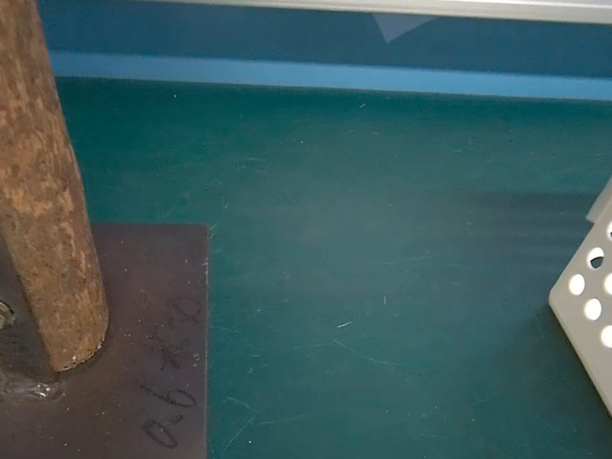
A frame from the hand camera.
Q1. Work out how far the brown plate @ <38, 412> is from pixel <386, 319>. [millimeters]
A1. Just about 158 mm.

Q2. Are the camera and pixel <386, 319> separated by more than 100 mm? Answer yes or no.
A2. Yes

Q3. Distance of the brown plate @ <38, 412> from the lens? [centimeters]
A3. 15.6 cm, roughly.

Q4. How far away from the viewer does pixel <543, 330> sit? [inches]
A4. The depth is 9.2 in.

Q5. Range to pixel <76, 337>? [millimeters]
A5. Maybe 160 mm.

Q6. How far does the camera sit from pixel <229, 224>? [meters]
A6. I'd say 0.259 m.

